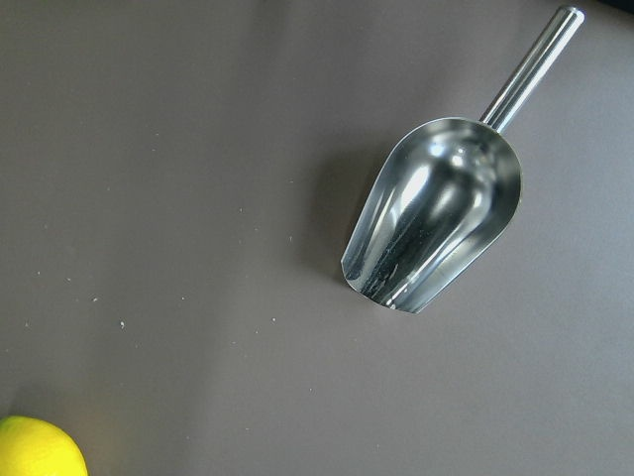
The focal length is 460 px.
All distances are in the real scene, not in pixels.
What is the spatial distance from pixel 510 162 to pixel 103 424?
1.154 feet

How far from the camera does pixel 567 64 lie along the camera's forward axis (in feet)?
1.168

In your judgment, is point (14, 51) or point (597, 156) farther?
point (597, 156)

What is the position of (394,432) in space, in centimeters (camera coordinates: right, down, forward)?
(6.0, 15.3, 35.7)

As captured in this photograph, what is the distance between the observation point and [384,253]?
33.5 cm

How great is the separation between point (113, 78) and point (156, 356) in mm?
209

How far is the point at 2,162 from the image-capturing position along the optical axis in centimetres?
33.5

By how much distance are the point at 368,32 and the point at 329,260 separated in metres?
0.175

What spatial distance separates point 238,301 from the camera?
1.139 ft

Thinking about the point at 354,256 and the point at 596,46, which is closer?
the point at 354,256

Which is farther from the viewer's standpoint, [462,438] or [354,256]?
[462,438]

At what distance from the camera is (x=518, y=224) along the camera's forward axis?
358 millimetres

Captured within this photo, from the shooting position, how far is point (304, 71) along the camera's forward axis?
34.5 centimetres

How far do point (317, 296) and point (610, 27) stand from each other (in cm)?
31.1

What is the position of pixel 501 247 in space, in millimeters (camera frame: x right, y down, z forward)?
(143, 9, 358)

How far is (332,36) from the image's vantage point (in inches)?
13.60

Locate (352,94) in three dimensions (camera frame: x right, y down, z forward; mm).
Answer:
(26, -107, 347)

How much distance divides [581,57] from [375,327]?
265mm

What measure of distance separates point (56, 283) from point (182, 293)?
3.64 inches

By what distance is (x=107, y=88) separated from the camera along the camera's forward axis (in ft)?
1.107

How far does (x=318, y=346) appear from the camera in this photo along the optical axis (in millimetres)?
352
